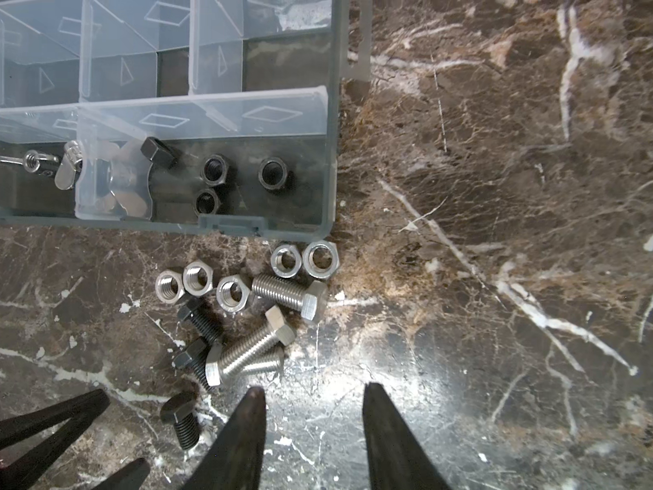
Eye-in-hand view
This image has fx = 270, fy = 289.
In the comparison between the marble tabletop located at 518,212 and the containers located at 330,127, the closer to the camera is the containers.
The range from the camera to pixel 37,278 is 23.6 cm.
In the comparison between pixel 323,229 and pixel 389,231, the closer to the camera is pixel 323,229.
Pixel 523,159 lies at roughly 16.6 cm from the camera.
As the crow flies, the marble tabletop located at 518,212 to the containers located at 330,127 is 12.1 cm.
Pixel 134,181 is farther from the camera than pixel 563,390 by 2.7 cm.
